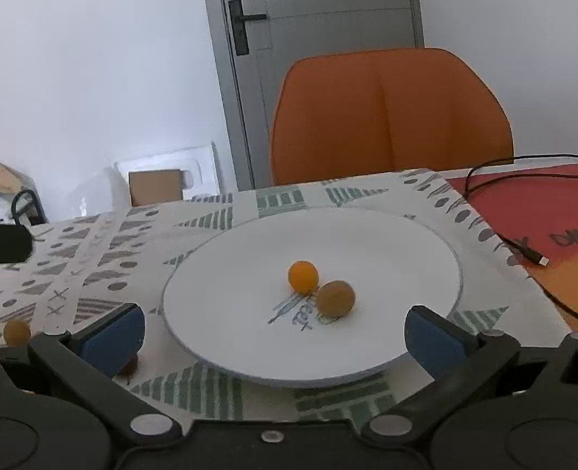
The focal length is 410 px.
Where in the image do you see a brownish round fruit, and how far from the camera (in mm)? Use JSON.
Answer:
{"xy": [336, 298], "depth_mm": 272}

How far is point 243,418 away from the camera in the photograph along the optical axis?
0.707ft

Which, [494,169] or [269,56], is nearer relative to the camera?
[494,169]

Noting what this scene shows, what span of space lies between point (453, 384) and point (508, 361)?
0.054 ft

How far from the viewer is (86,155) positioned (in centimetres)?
166.5

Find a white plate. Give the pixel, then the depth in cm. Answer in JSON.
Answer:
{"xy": [397, 248], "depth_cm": 31.1}

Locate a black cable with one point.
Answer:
(534, 253)

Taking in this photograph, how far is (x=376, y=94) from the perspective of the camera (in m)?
0.755

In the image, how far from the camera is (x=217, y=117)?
5.402 feet

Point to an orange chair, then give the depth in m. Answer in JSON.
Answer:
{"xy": [392, 117], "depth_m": 0.761}

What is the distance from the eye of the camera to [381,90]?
756 mm

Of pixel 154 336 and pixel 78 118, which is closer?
pixel 154 336

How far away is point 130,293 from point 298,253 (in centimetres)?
15.0

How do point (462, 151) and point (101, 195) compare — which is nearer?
point (462, 151)

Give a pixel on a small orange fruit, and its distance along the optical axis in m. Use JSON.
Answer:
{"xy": [303, 275], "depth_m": 0.304}

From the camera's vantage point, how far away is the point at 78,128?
1.609 metres

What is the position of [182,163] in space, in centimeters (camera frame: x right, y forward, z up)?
(-45.4, 168.9, 30.3)

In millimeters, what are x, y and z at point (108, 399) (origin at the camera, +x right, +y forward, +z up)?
(-31, 62, -29)

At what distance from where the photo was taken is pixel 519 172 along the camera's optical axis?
49.3 centimetres

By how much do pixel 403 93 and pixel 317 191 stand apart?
38.2 cm

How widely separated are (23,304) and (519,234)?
48.7cm

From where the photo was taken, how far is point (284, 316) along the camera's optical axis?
29.1cm
